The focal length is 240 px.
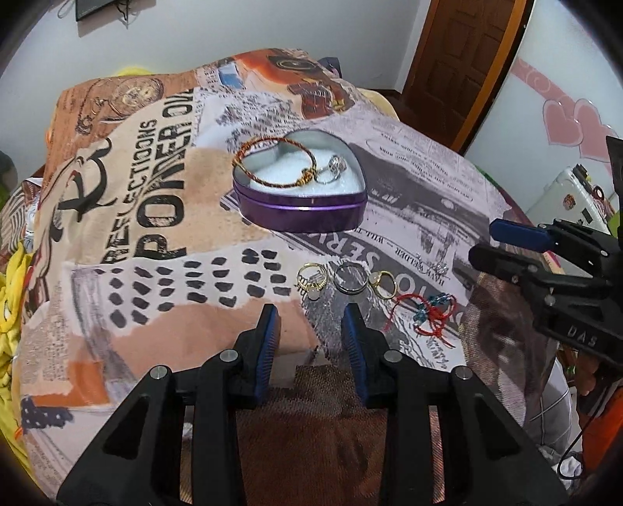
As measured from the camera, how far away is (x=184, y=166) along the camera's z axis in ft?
0.581

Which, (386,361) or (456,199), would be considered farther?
(456,199)

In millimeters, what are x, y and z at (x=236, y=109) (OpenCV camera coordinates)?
(-91, -169, 240)

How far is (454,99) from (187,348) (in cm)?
205.1

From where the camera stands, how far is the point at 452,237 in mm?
175

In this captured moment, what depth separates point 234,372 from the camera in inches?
2.78

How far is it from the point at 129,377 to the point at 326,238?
0.152 meters

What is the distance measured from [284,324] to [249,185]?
9.9cm

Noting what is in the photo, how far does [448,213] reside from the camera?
0.191 metres

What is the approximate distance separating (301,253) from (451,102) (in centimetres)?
196.5

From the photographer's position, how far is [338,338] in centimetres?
13.1

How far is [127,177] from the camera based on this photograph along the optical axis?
0.179m

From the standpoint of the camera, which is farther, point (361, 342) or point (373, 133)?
point (373, 133)

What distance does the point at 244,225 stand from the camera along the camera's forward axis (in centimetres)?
17.6

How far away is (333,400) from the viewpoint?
0.337ft

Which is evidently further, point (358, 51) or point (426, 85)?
point (426, 85)

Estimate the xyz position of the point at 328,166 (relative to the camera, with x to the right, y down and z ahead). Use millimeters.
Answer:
(13, -67, 180)

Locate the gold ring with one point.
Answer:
[310, 277]
